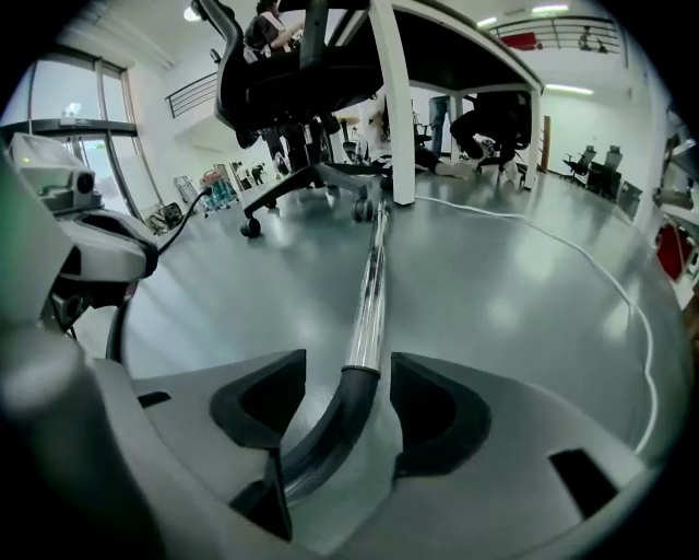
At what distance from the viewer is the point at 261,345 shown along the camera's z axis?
207mm

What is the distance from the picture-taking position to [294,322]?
0.232 meters

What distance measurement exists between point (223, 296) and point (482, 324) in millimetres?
457

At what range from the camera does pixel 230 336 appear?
22.3 centimetres

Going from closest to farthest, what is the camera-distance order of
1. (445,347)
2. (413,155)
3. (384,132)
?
(445,347) < (413,155) < (384,132)

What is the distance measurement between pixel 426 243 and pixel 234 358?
16.05 inches

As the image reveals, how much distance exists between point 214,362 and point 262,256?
0.281 m

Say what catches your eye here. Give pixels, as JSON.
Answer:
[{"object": "dark cuff", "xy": [333, 432]}]

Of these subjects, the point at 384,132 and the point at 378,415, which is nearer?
the point at 378,415

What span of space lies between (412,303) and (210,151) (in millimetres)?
8655

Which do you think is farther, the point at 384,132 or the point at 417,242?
the point at 384,132

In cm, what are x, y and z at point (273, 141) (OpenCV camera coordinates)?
(-185.5, -341.2, 341.1)

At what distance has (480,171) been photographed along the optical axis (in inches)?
41.87

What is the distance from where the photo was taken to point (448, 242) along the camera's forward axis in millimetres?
327

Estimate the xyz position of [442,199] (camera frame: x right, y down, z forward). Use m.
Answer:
(0.375, -0.283, 0.549)

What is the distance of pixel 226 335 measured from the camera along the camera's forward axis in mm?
226

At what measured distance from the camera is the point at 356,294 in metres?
0.254

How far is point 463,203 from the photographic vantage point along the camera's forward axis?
0.502 meters
